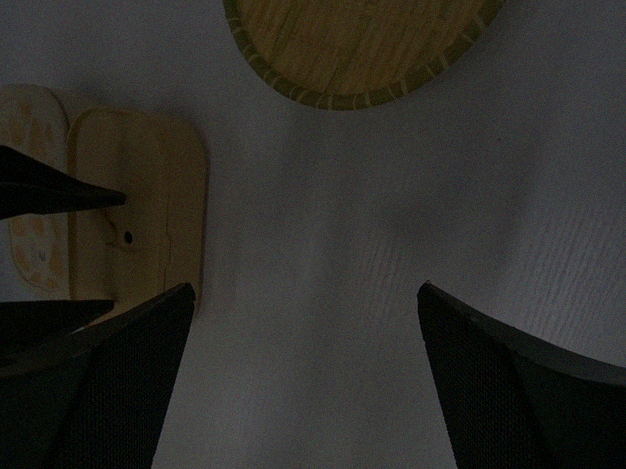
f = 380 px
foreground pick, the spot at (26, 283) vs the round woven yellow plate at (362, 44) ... round woven yellow plate at (362, 44)
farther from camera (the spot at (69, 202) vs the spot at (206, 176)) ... spot at (206, 176)
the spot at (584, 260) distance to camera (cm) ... 20
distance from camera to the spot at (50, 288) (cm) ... 34
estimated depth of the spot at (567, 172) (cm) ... 19
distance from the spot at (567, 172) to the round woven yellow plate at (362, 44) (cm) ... 13
